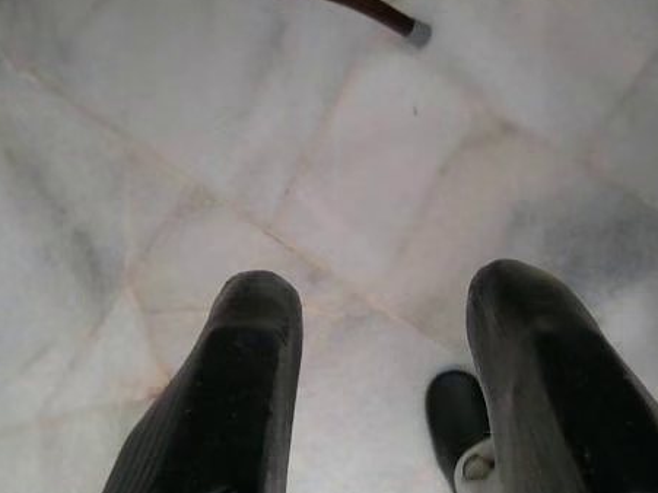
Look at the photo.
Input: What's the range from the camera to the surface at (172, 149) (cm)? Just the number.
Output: 71.7
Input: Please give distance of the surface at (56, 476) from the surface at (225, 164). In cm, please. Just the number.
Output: 41.3
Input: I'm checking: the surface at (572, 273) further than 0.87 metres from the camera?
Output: no
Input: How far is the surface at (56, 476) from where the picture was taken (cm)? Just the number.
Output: 69.3
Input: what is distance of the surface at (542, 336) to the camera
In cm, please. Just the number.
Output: 7.4
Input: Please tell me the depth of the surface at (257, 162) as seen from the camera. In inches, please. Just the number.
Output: 27.6
